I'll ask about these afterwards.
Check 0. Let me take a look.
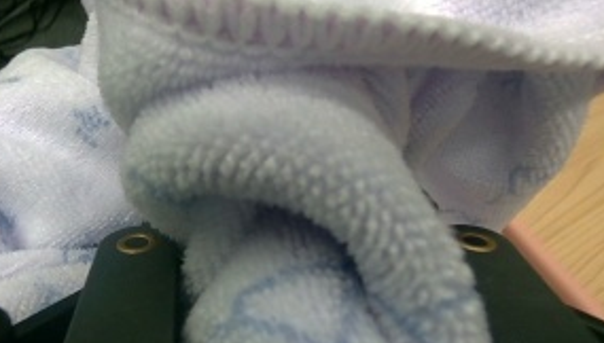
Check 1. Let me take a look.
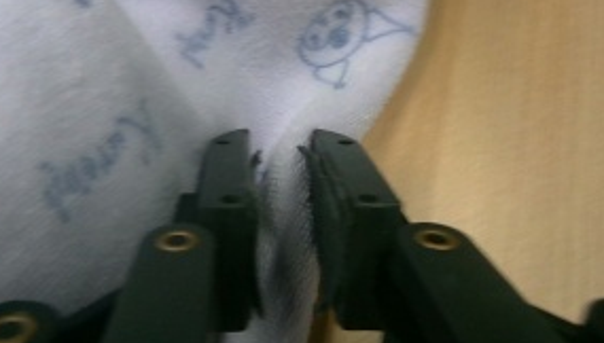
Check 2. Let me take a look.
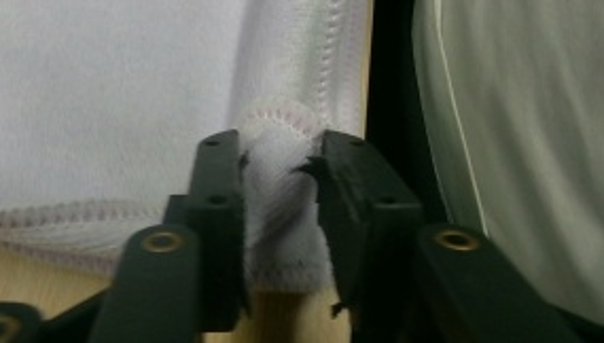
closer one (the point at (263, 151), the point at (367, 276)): point at (367, 276)
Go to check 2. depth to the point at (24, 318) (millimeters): 58
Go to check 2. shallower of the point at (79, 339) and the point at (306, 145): point at (79, 339)
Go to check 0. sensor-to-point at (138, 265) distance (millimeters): 73
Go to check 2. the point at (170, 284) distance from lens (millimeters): 64
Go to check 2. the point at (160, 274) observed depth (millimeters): 66
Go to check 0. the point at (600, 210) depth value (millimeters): 302
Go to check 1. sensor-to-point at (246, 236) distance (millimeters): 82
